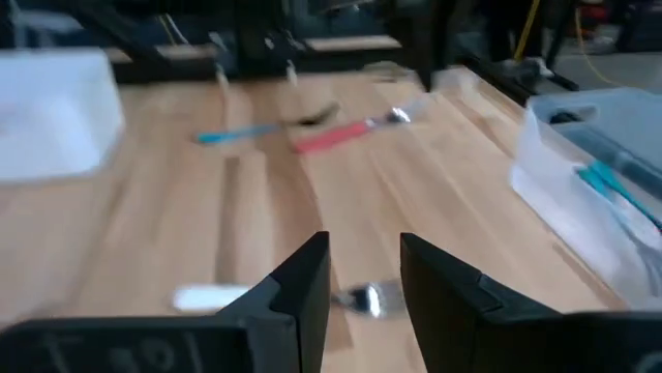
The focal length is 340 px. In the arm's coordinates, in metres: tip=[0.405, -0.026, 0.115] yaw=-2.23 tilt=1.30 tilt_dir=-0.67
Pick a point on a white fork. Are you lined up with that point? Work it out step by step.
White fork: pixel (361, 300)
Going straight down, the gripper lands: below the image
Gap right in the image ≈ 0.007 m
Gap up in the image ≈ 0.064 m
Image right, in the arm's axes = (cos(yaw), sin(yaw)) = (cos(-2.23), sin(-2.23)) = (-0.612, -0.790)
Image up, in the arm's axes = (-sin(yaw), cos(yaw)) = (0.790, -0.612)
Move = gap right * image right + gap up * image up = 0.007 * (-0.612, -0.790) + 0.064 * (0.790, -0.612) = (0.046, -0.045) m
Target = tip + move = (0.405, -0.026) + (0.046, -0.045) = (0.451, -0.071) m
Distance to move = sqrt(0.046^2 + (-0.045)^2) = 0.064 m
Lined up (within 0.02 m)? 0.064 >= 0.02, so no
